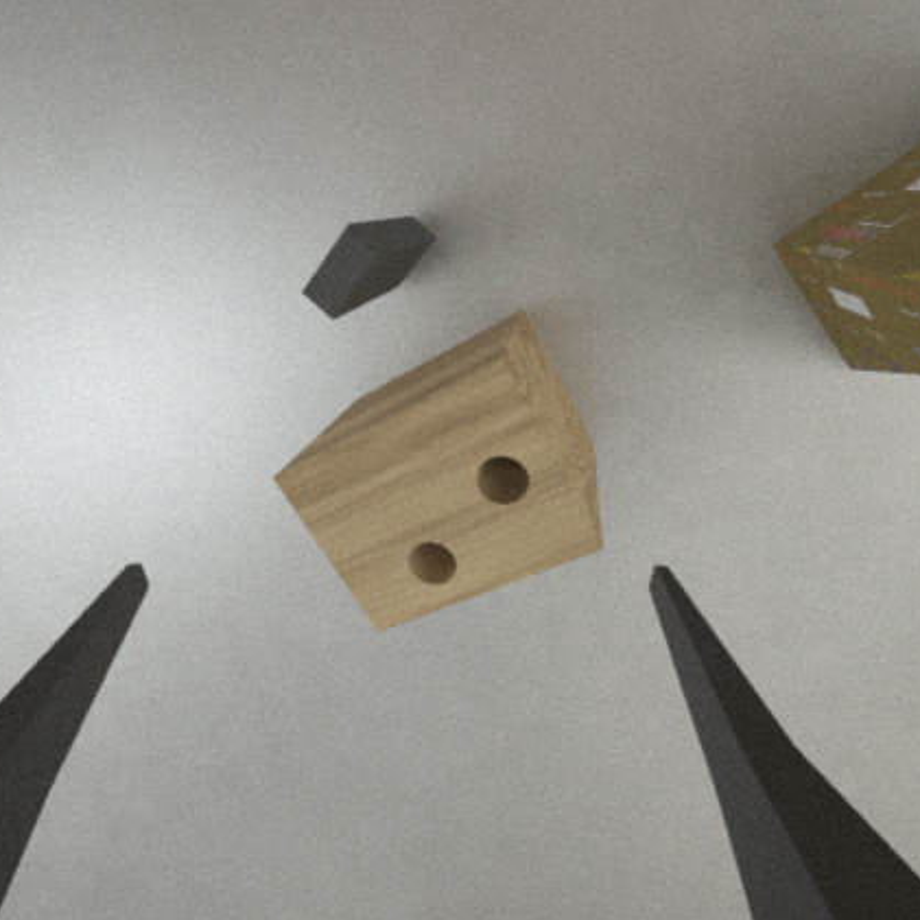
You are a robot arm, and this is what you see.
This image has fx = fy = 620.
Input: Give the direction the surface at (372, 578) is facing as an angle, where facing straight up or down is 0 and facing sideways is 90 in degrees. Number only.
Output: 0
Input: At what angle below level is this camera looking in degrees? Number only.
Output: 65
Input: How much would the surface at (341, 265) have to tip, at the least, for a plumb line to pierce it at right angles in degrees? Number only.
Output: 1
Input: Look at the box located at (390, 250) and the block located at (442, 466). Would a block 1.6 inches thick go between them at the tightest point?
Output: Nope
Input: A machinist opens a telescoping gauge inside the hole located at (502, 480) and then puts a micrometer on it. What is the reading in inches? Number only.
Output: 0.5
